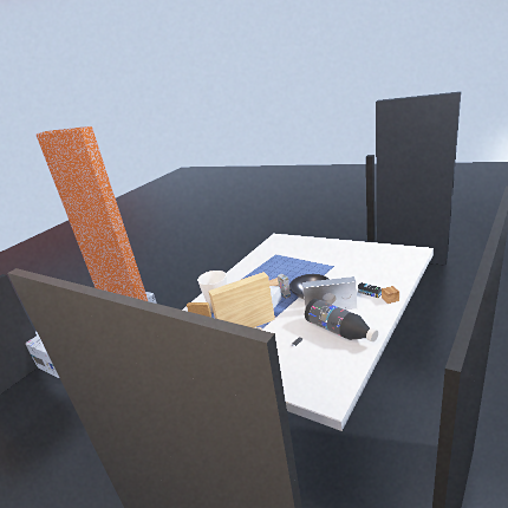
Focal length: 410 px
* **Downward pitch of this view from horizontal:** 25°
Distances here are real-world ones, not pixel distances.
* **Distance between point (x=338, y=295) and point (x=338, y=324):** 0.129 m
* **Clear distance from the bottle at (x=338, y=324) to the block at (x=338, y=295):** 0.010 m
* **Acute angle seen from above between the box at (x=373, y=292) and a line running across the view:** 42°
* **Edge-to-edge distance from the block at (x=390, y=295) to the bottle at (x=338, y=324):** 0.138 m
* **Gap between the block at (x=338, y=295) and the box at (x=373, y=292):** 0.050 m
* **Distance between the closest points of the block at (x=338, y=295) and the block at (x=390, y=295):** 0.073 m
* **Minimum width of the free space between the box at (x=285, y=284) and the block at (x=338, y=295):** 0.078 m
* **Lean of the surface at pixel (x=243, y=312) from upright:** 0°
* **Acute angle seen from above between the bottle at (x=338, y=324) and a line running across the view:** 47°
